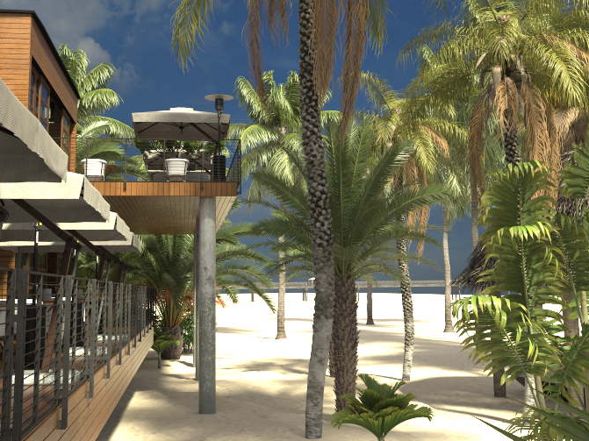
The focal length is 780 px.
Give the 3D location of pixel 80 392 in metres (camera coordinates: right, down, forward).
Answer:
(-1.95, 1.56, 7.20)

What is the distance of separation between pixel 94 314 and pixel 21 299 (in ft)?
11.6

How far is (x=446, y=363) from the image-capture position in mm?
29512

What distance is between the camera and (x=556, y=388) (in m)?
8.72

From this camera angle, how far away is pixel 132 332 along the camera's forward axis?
14.6 metres

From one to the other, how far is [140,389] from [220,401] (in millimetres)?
3487

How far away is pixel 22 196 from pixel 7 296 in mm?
2567

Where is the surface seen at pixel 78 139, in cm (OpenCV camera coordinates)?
(-942, -353, 3372)

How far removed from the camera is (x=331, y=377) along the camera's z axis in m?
24.2

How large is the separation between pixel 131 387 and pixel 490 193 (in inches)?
622

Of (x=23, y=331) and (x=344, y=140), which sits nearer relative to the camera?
(x=23, y=331)

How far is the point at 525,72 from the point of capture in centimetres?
1662

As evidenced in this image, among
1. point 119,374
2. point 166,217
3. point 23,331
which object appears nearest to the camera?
point 23,331

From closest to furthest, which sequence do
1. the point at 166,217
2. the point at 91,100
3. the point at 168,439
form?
the point at 168,439 < the point at 166,217 < the point at 91,100

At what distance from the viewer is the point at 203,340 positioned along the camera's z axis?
1770 cm

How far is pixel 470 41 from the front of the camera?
52.5 ft

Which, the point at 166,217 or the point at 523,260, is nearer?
the point at 523,260

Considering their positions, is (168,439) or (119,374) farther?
(168,439)

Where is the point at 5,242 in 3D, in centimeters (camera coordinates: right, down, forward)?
(-486, 36, 1312)

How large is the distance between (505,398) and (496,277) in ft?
41.6

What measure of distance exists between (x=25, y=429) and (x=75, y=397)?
2044mm

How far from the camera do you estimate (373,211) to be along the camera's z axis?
14658 millimetres

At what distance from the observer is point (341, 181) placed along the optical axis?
1593 cm
